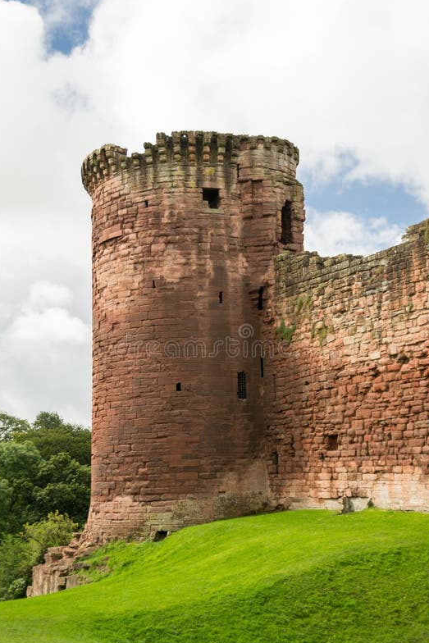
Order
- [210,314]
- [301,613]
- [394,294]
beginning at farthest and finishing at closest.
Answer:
[210,314] > [394,294] > [301,613]

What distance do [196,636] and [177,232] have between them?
35.9 ft

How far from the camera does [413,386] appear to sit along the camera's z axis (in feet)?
49.9

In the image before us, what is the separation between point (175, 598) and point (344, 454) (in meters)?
5.96

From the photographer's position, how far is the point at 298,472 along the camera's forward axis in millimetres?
18056

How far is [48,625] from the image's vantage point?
36.7 feet

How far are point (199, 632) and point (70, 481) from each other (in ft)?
94.4

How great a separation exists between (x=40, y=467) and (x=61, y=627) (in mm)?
29228

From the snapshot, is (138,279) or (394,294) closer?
(394,294)

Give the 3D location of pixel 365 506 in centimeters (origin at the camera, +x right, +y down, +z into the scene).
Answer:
(288, 353, 1591)

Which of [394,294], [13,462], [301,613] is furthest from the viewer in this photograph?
[13,462]

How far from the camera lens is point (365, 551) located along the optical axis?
12.1 metres

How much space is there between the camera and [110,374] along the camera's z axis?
19.6 m

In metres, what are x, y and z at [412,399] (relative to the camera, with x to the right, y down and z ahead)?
(3.59, 1.42, 15.21)

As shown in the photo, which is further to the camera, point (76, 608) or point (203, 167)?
point (203, 167)

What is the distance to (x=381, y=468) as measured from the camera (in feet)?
51.6

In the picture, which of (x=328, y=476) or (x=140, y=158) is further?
(x=140, y=158)

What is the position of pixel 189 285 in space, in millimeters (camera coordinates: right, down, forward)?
(-564, -835, 19176)

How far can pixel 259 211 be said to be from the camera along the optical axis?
20.0 m

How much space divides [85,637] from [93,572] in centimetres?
751

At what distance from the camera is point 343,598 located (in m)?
11.0

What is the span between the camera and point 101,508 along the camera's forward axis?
19277 mm

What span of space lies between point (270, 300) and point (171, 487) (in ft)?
15.9
